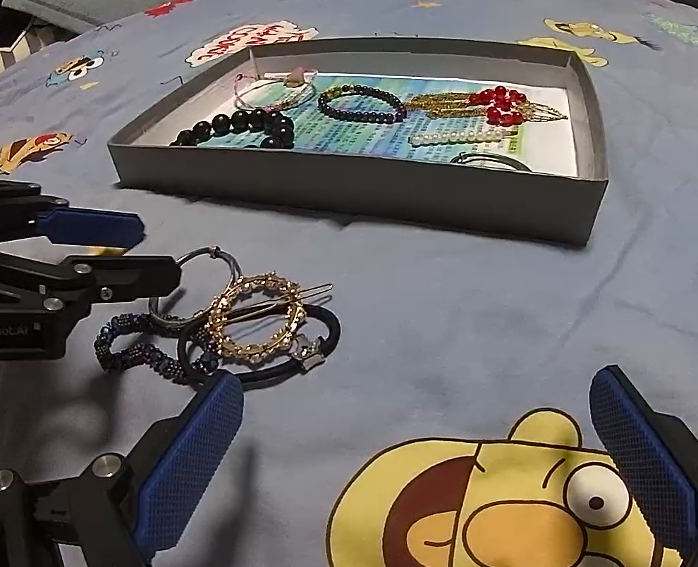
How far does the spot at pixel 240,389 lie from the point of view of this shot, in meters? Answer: Approximately 0.118 m.
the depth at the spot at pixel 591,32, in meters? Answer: Approximately 0.421 m.
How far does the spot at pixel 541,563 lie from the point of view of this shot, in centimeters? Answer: Approximately 10.0 cm.
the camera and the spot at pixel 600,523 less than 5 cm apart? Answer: No.
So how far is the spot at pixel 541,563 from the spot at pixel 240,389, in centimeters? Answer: Approximately 10.3 cm.
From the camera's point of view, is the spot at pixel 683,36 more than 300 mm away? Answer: Yes.
